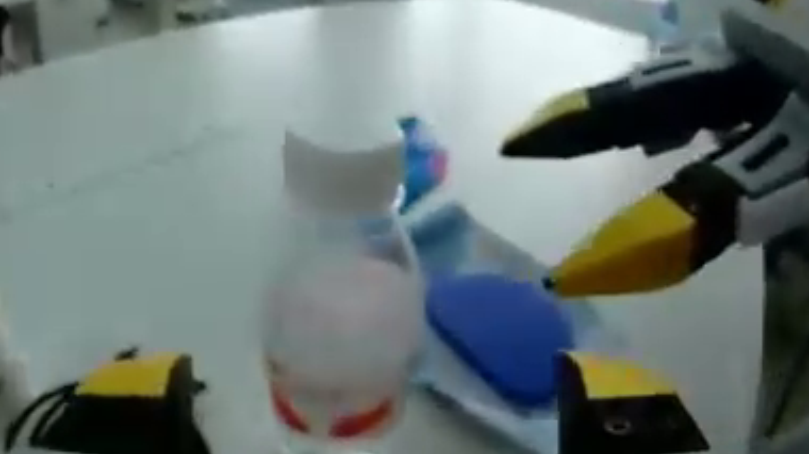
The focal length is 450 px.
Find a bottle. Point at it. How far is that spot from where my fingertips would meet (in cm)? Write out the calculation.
Where the fingertips would meet: at (362, 346), depth ~ 12.4 cm
Bottle: at (345, 288), depth ~ 11.9 cm
Forward = object depth - fingertip depth = 11.9 - 12.4 = -0.5 cm
Right of the fingertips ~ -0.4 cm
Down from the fingertips ~ -1.9 cm
Total distance = sqrt(forward**2 + right**2 + down**2) = sqrt((-0.5)**2 + (-0.4)**2 + (-1.9)**2) = 2.0 cm
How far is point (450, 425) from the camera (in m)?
0.21
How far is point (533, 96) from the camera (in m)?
0.68
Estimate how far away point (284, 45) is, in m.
0.86
